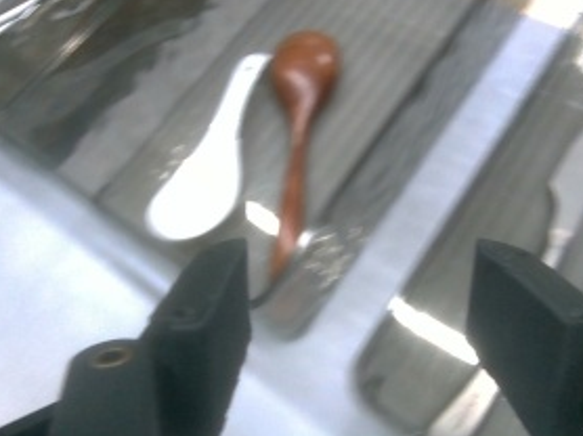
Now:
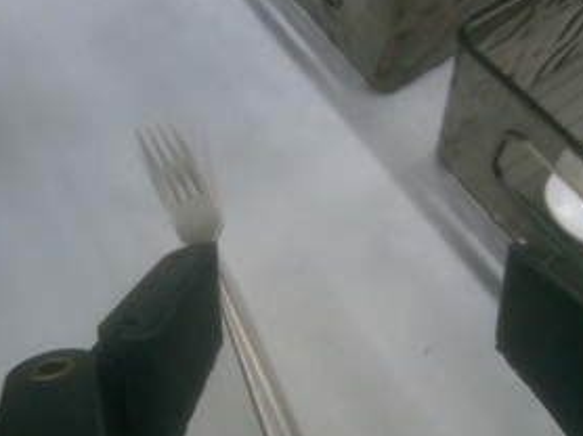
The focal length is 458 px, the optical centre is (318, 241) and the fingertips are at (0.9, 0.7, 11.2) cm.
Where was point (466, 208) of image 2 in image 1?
[123, 237]
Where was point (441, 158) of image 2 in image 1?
[98, 205]
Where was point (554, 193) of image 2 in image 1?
[157, 210]
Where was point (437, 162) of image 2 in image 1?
[96, 210]
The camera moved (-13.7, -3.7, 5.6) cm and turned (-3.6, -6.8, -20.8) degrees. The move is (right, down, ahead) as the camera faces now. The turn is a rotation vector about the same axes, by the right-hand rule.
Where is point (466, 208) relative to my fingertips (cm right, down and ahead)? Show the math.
Same point in image 1: (123, 237)
Lens distortion: small
Corrected for the turn = (123, 237) rotated by (3.6, 6.8, 20.8) degrees = (201, 152)
Parallax in x = 201 − 466 = -265 px
Pixels from centre = 201 − 318 = -117 px
Depth = (focal length × move right − pixels from centre × move ahead) / parallax = (458 × (-13.7) − (-117) × 5.6) / (-265) = (-6274.6 − (-655.2)) / (-265) = -5619.4 / (-265) = 21.2 cm
Right of the camera = (x − centre x) × depth / focal length = (466 − 318) × 21.2 / 458 = 6.9 cm
Down from the camera = (y − centre y) × depth / focal length = (208 − 241) × 21.2 / 458 = -1.5 cm
Offset = (right, down, depth) − fingertips = (6.9, -1.5, 21.2) − (0.9, 0.7, 11.2) = (6.0, -2.2, 10.0) cm
If I closed now, would that point be between the fingertips? no
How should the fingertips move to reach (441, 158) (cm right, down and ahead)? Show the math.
Same point in image 1: (98, 205)
Lens distortion: small
Corrected for the turn = (98, 205) rotated by (3.6, 6.8, 20.8) degrees = (189, 115)
Parallax in x = 189 − 441 = -252 px
Pixels from centre = 189 − 318 = -129 px
Depth = (focal length × move right − pixels from centre × move ahead) / parallax = (458 × (-13.7) − (-129) × 5.6) / (-252) = (-6274.6 − (-722.4)) / (-252) = -5552.2 / (-252) = 22.0 cm
Right of the camera = (x − centre x) × depth / focal length = (441 − 318) × 22.0 / 458 = 5.9 cm
Down from the camera = (y − centre y) × depth / focal length = (158 − 241) × 22.0 / 458 = -4.0 cm
Offset = (right, down, depth) − fingertips = (5.9, -4.0, 22.0) − (0.9, 0.7, 11.2) = (5.0, -4.7, 10.8) cm
If I closed now, would that point be between the fingertips? no
